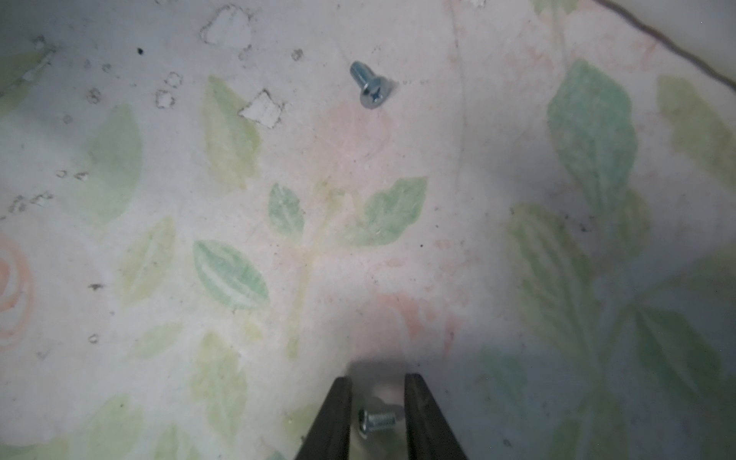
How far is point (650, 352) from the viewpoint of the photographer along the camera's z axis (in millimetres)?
94

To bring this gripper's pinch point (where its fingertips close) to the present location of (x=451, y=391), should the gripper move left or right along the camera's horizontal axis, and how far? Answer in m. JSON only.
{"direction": "right", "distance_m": 0.030}

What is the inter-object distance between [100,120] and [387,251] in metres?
0.13

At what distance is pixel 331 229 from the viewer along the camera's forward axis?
0.335ft

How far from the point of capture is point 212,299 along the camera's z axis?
4.09 inches

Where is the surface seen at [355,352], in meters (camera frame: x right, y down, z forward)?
(-0.005, 0.042, 0.100)

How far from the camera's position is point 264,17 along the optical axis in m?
0.11

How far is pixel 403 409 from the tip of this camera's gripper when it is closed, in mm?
16

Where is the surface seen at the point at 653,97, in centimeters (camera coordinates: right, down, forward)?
(10.5, -4.8, 9.6)

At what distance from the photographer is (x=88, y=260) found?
10.8 centimetres

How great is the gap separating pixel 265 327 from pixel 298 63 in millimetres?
100

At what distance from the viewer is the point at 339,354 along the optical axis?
0.329 ft

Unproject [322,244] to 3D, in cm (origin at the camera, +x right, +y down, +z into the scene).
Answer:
(-1.9, 0.3, 10.2)

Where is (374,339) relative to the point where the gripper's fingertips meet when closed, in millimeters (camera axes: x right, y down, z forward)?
(1, -14, 5)

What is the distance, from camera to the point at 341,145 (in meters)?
0.10

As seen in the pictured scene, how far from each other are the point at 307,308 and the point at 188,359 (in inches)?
2.05

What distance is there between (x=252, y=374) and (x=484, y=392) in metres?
0.09

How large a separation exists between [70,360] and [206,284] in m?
0.07

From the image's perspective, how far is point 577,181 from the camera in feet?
0.32

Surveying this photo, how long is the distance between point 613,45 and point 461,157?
0.223 ft

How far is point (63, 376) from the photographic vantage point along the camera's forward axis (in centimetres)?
10.7
